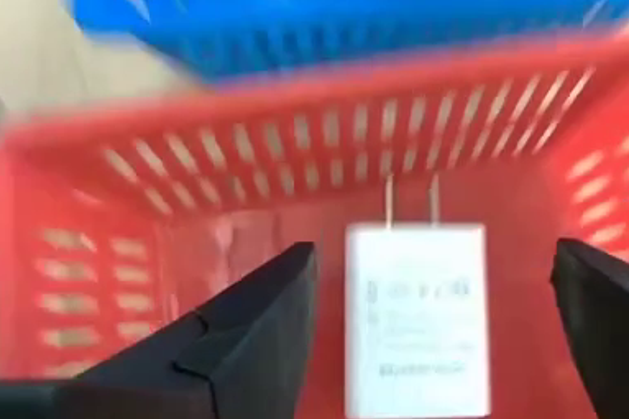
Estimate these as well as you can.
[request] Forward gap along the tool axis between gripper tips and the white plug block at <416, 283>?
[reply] 25 millimeters
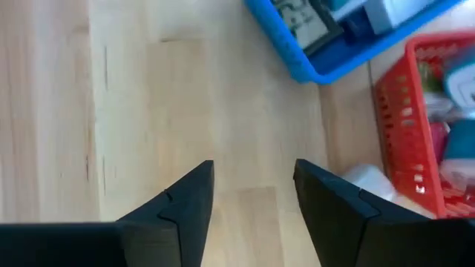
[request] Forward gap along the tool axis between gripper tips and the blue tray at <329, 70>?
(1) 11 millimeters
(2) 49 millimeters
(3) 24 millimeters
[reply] 2
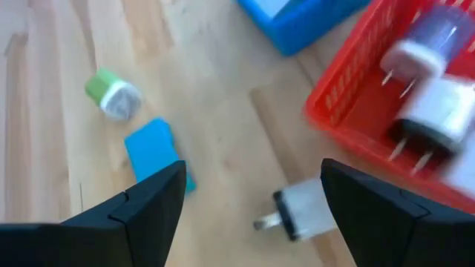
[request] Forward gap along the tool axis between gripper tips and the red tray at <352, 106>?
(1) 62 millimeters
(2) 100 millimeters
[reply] 1
